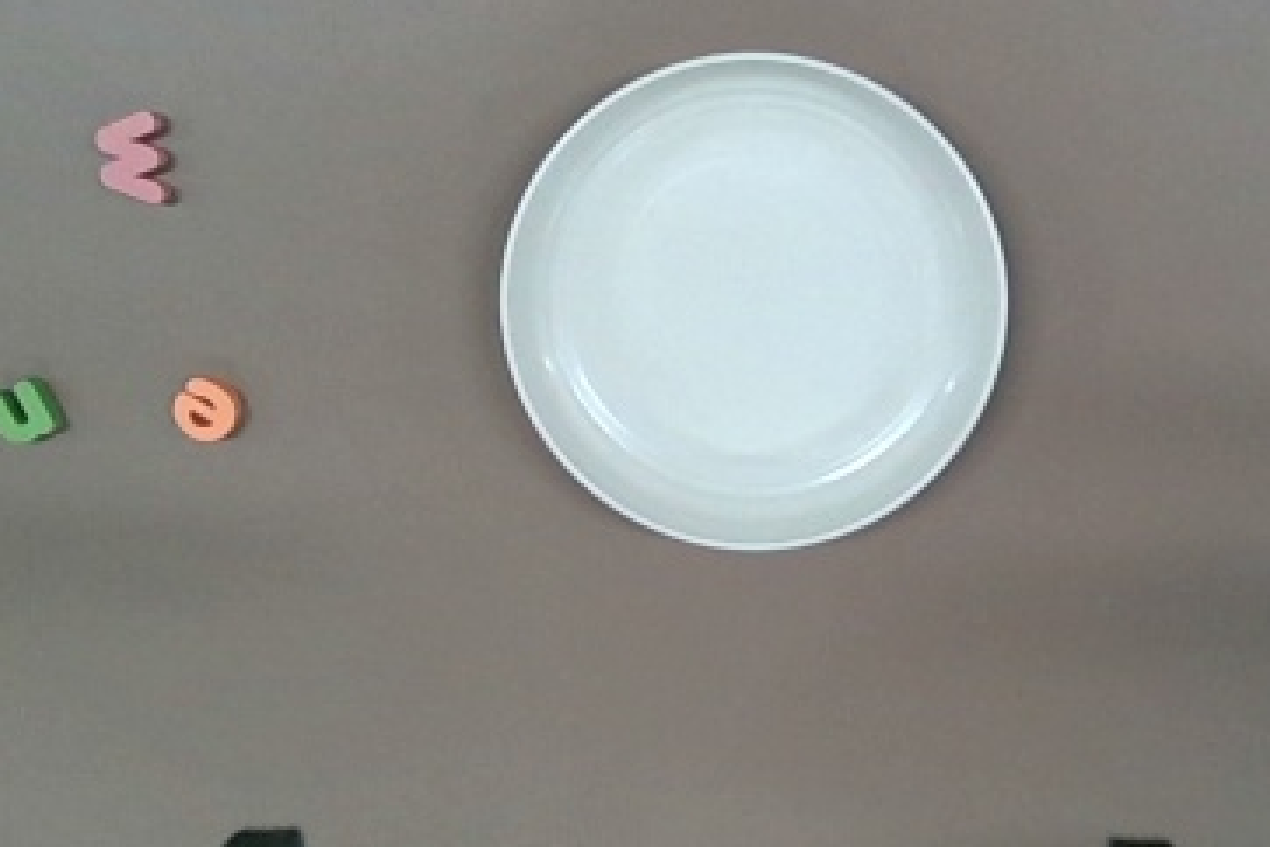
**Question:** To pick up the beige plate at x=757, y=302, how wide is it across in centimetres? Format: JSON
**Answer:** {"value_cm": 20.0}

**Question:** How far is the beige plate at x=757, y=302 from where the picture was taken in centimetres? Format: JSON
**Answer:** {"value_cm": 55.1}

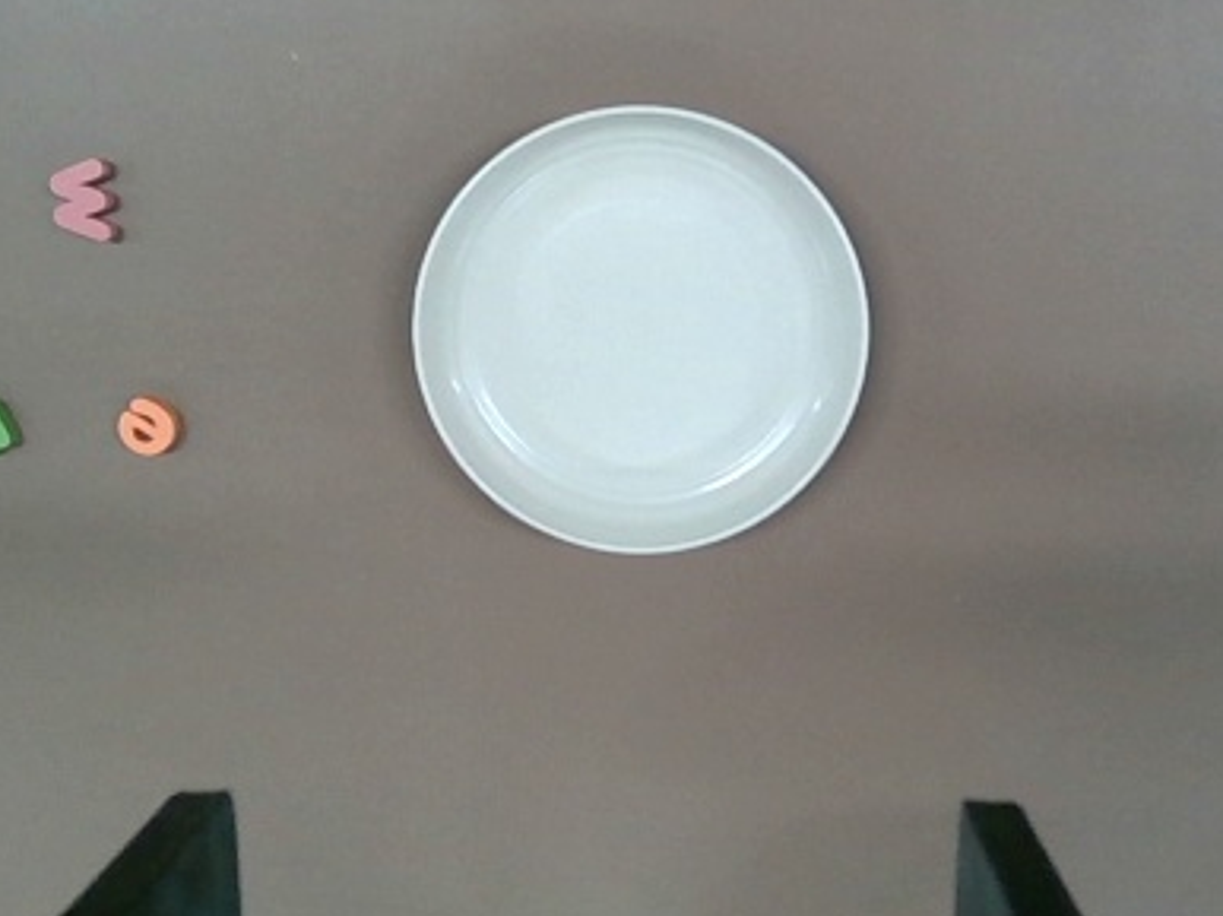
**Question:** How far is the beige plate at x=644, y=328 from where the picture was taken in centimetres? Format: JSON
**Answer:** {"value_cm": 55.5}

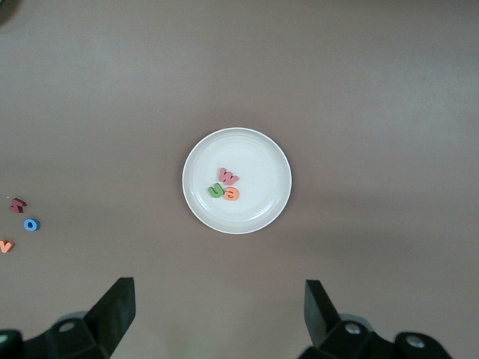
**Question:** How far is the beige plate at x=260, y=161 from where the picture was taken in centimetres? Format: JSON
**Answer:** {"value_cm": 53.7}

